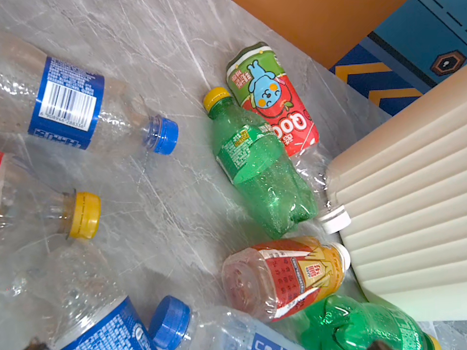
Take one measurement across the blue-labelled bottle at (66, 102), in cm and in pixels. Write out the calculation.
Actual span ≈ 5.3 cm
Edges: (50, 140), (81, 69)
Apparent span = √((81 − 50)² + (140 − 69)²) = 77 px
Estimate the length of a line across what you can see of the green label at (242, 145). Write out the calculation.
Actual span ≈ 5.1 cm
Edges: (224, 170), (257, 126)
Apparent span = √((257 − 224)² + (170 − 126)²) = 55 px
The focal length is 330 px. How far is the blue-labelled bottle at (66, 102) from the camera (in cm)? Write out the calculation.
Distance from the camera = focal length × actual span / apparent span = 330 × 5.3 / 77 = 22.7 cm
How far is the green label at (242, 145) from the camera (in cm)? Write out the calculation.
Distance from the camera = focal length × actual span / apparent span = 330 × 5.1 / 55 = 30.6 cm
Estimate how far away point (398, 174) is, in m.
0.325
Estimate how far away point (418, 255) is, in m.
0.313
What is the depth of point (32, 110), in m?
0.221
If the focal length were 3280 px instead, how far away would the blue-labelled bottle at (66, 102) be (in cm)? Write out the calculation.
Distance from the camera = focal length × actual span / apparent span = 3280 × 5.3 / 77 = 225.8 cm
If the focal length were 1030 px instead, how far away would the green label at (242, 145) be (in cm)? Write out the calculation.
Distance from the camera = focal length × actual span / apparent span = 1030 × 5.1 / 55 = 95.5 cm
